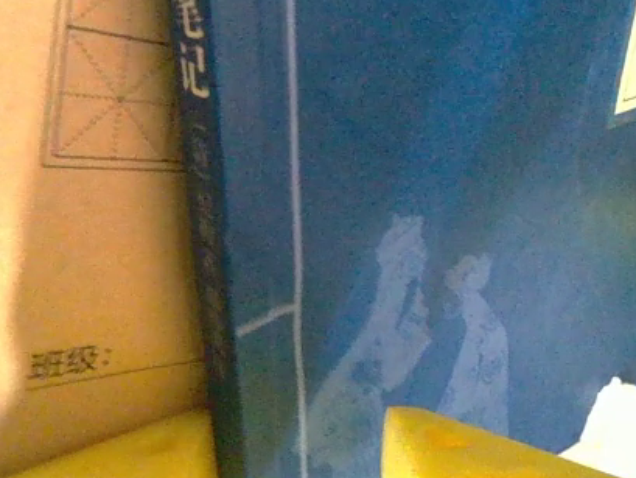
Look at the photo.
(1) From this vantage point, how far off is the spot at (162, 332) (cm)?
Solution: 7.9 cm
(2) The spot at (464, 203) or the spot at (216, 36): which one is nearer the camera?
Solution: the spot at (216, 36)
(3) In this picture, how far from the camera is the spot at (165, 19) (cm)?
Solution: 6.5 cm
(4) Estimate how far from the lens the spot at (319, 354) is. I need it in cm.
Solution: 8.5 cm
(5) In this picture, how far from the camera is the spot at (406, 474) (cm)?
Solution: 7.6 cm
